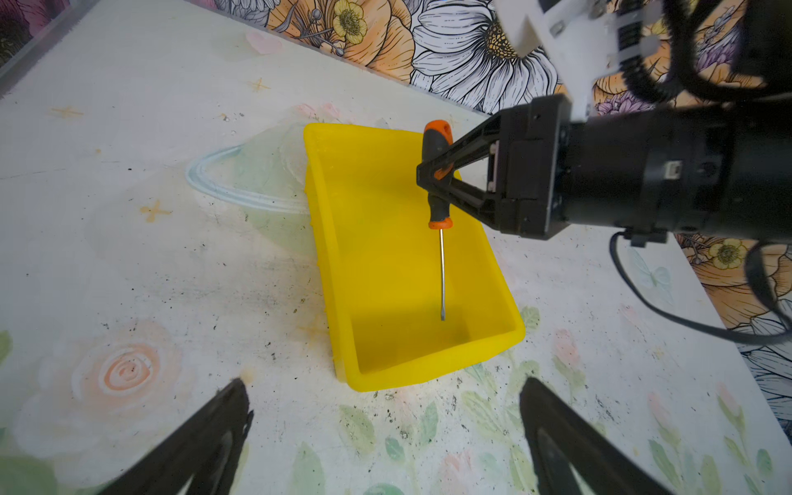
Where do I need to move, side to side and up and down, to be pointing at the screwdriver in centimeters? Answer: 4.2 cm right, 5.6 cm up
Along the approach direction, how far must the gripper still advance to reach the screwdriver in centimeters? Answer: 16.1 cm
